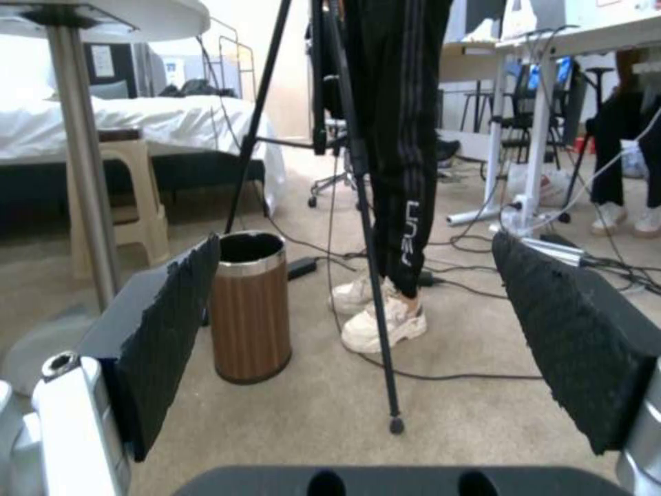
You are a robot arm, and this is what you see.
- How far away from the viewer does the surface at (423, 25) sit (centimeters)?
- Roughly 76.9 cm
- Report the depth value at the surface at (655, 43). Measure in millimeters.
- Roughly 1392 mm
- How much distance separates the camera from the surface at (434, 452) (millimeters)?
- Roughly 675 mm
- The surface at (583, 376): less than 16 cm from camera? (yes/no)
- Yes
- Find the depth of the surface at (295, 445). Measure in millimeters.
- Roughly 704 mm
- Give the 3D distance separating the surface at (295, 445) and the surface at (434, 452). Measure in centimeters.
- Roughly 28.6 cm
